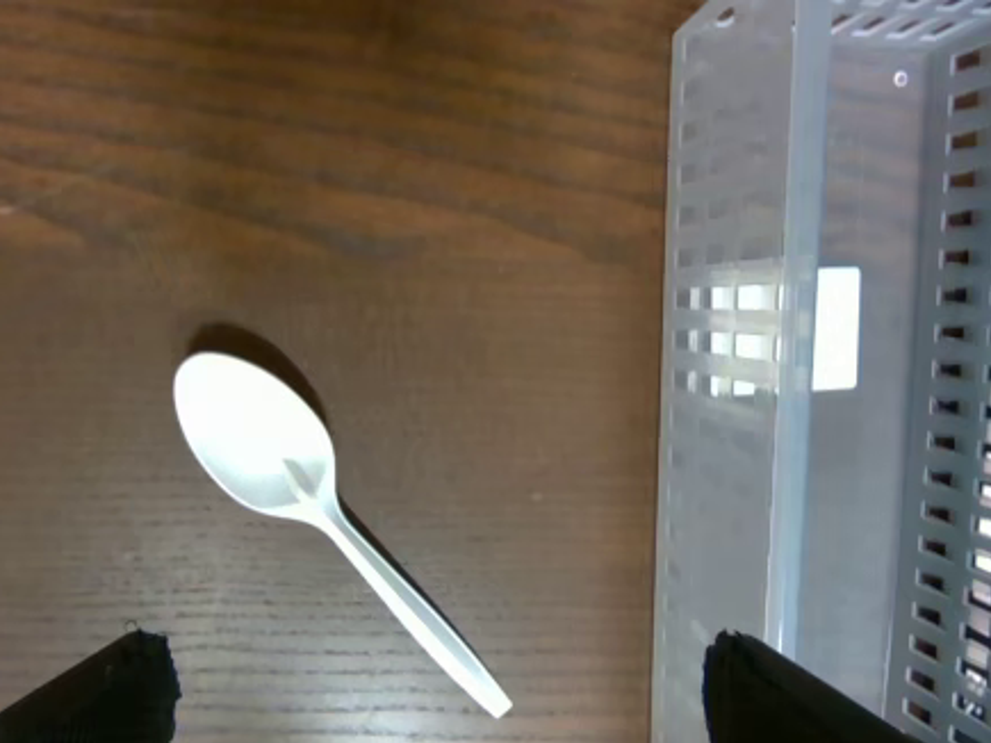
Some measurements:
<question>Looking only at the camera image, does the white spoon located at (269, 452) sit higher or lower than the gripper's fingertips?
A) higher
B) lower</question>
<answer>A</answer>
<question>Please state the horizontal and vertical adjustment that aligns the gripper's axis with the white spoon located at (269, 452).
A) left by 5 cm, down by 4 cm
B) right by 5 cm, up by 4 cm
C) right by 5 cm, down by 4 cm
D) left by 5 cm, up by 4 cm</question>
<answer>A</answer>
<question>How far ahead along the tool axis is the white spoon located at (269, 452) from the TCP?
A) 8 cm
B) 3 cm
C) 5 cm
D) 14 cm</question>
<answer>D</answer>
